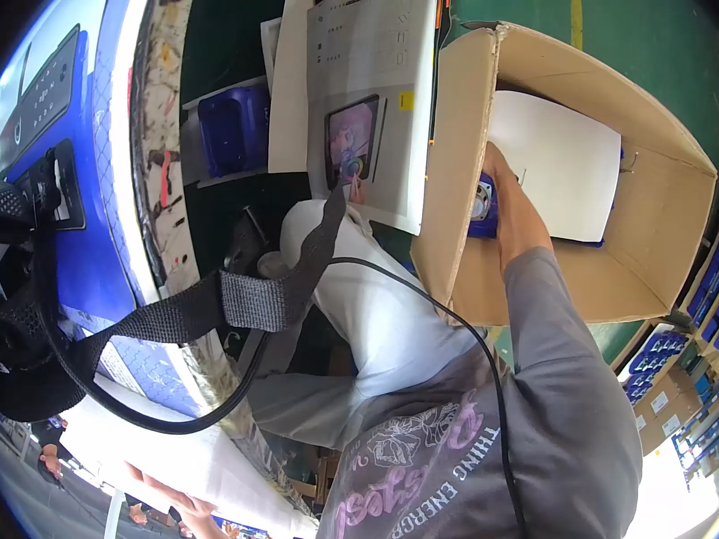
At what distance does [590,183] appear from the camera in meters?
0.550

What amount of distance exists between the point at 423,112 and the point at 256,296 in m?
0.419

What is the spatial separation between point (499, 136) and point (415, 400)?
58.3 centimetres

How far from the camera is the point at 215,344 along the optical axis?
10.9 cm

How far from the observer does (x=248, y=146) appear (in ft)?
1.891

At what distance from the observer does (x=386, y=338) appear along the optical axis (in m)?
0.371

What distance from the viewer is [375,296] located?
0.354m

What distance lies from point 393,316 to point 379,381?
14.0 cm

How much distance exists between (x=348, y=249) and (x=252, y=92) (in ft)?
1.661

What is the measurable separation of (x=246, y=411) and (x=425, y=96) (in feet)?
1.532

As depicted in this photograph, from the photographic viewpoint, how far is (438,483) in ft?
0.670

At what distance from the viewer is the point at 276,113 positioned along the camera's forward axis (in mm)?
595

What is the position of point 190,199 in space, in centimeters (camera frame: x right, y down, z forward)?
(-56.6, -23.5, 77.0)

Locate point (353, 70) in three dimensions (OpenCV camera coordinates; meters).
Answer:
(-0.018, -0.402, 0.449)

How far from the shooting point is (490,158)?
47.3 centimetres

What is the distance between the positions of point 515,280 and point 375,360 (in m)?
0.235

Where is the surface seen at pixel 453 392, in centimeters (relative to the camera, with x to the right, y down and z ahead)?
(14.5, 19.3, 38.3)

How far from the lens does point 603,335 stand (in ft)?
3.488
